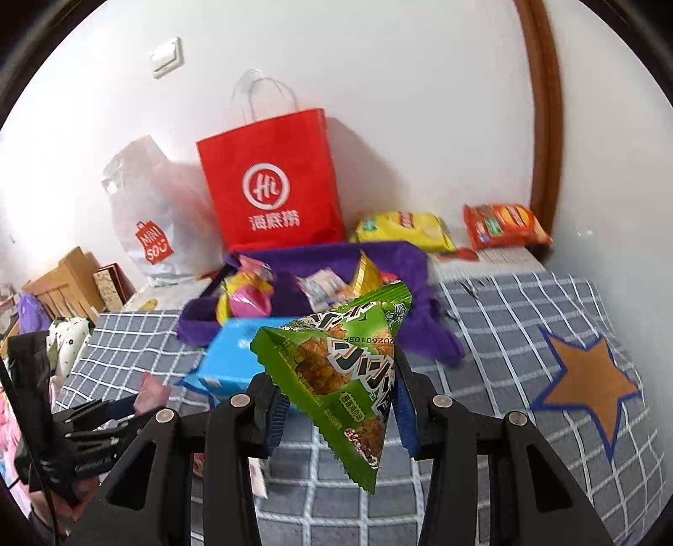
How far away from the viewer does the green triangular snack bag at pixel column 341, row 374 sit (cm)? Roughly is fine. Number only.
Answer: 8
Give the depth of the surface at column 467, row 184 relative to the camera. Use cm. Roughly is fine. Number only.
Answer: 48
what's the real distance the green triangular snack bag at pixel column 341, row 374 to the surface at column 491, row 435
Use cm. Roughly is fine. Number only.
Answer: 5
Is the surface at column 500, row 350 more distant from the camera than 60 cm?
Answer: no
